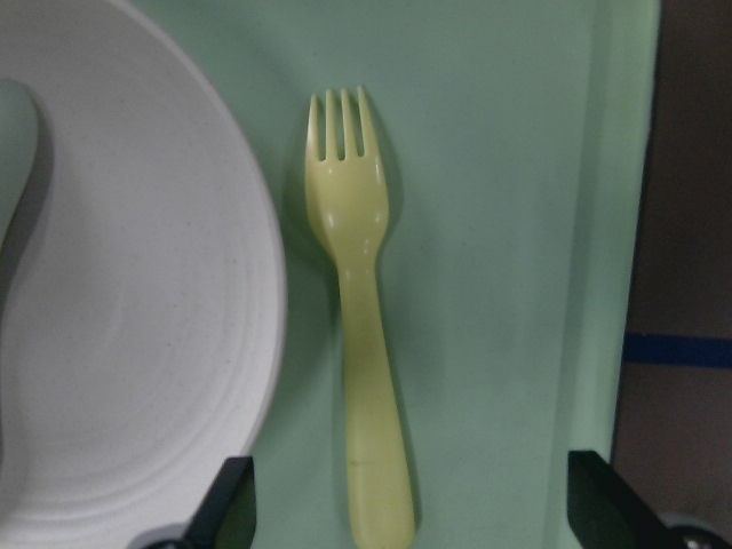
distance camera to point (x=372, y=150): 16.6 centimetres.
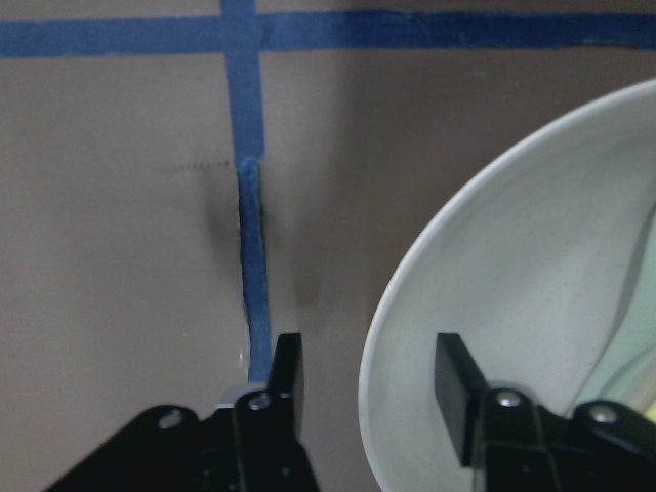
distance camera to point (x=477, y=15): 14.2 centimetres.
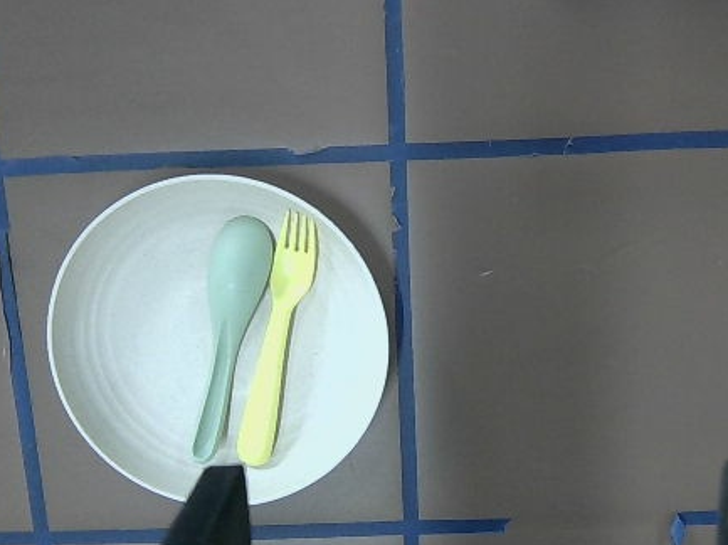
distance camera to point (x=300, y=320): 48.1 centimetres.
